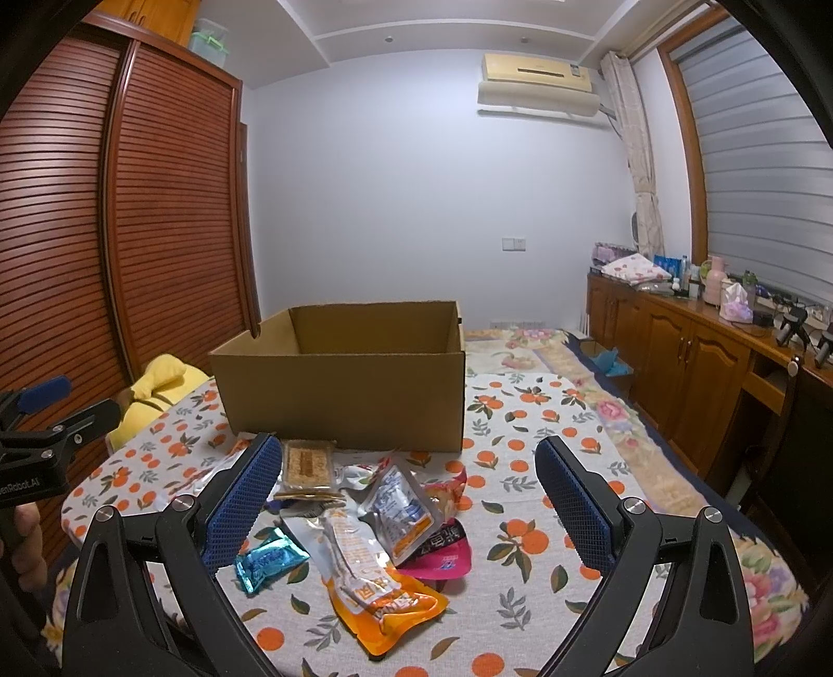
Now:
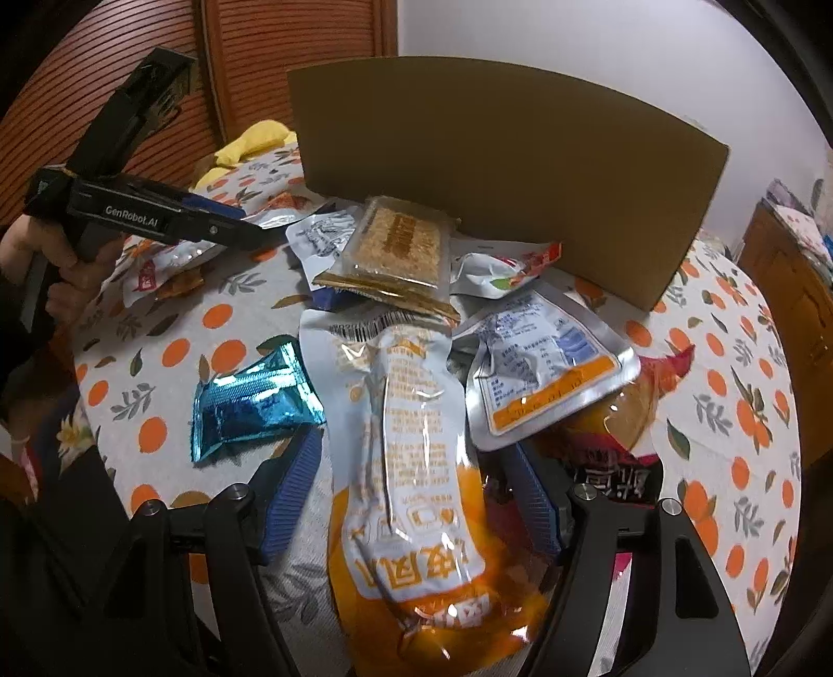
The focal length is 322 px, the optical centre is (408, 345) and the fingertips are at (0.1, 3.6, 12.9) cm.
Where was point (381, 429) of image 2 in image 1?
[337, 547]
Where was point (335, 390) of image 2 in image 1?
[309, 541]
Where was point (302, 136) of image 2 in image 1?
[226, 399]
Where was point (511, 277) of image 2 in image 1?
[369, 477]
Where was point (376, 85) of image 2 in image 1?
[271, 372]
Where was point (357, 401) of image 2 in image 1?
[322, 542]
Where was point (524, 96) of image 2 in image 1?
[352, 369]
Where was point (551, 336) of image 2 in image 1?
[404, 506]
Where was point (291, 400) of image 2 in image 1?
[289, 551]
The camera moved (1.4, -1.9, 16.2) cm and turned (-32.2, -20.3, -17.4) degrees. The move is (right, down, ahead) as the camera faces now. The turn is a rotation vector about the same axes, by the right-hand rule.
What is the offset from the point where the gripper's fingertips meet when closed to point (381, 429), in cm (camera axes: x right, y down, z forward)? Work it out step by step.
In image 1: (337, 547)
Lens distortion: too large to triangulate
Estimated depth ~ 10.5 cm
Right of the camera = (x - centre x) * depth / focal length = (381 - 408) * 10.5 / 322 = -0.9 cm
Down from the camera = (y - centre y) * depth / focal length = (429 - 345) * 10.5 / 322 = 2.7 cm
From the fingertips = (right, down, depth) - fingertips = (-0.9, 2.7, 10.5) - (0.1, 3.6, 12.9) = (-1.0, -0.9, -2.4) cm
If I closed now, would that point be between the fingertips? maybe
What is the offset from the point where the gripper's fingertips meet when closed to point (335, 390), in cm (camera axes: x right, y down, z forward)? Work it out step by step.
In image 1: (309, 541)
Lens distortion: too large to triangulate
Estimated depth ~ 13.0 cm
Right of the camera = (x - centre x) * depth / focal length = (335 - 408) * 13.0 / 322 = -2.9 cm
Down from the camera = (y - centre y) * depth / focal length = (390 - 345) * 13.0 / 322 = 1.8 cm
From the fingertips = (right, down, depth) - fingertips = (-2.9, 1.8, 13.0) - (0.1, 3.6, 12.9) = (-3.0, -1.8, 0.1) cm
If I closed now, would that point be between the fingertips? maybe
